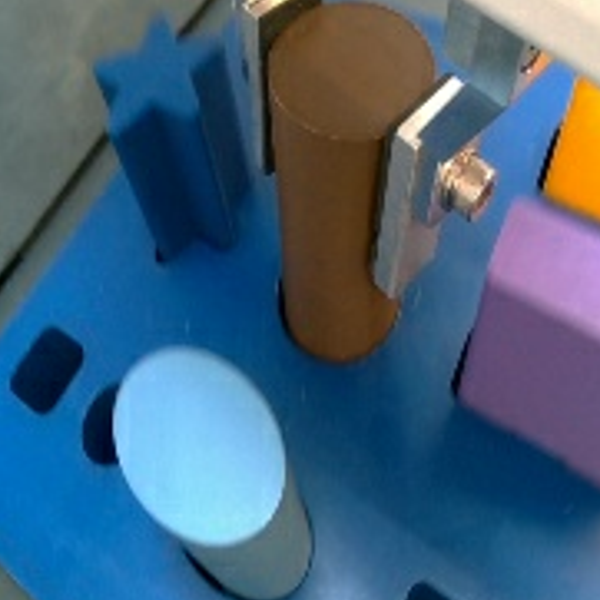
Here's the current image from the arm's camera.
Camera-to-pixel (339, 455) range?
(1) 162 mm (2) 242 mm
(1) 162 mm
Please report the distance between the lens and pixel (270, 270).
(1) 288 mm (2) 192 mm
(2) 192 mm
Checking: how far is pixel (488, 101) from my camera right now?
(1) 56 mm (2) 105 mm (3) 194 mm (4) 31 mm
(2) 105 mm
